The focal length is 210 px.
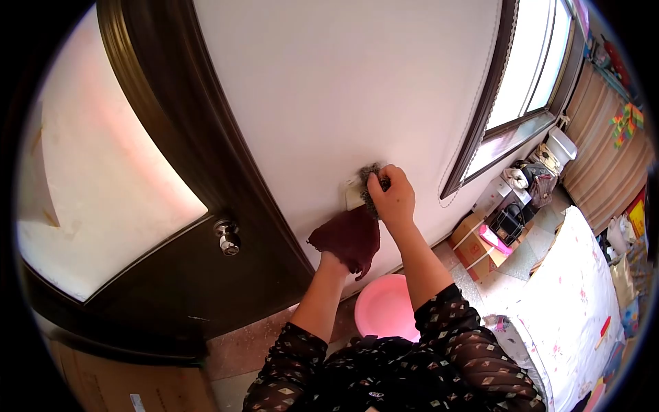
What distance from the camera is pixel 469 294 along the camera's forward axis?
1138 mm

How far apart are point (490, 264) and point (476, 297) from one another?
294 millimetres

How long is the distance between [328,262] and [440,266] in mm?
185

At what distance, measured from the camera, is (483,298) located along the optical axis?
111.6 centimetres

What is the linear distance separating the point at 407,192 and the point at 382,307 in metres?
0.713

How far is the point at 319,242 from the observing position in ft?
1.207

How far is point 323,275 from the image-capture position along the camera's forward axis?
13.69 inches

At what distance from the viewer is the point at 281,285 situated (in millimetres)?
1046

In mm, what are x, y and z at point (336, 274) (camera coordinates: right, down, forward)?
(-7, 104, 353)

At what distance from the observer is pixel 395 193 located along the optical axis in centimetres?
32.7

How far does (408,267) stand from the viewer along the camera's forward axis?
0.309 meters

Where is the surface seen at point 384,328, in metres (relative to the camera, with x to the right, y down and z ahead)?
(0.205, 0.531, 0.861)

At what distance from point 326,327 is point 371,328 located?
0.624m

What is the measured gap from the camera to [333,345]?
3.571 ft

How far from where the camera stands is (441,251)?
4.401ft

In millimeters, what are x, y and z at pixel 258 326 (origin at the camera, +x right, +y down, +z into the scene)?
(-527, 721, 1137)
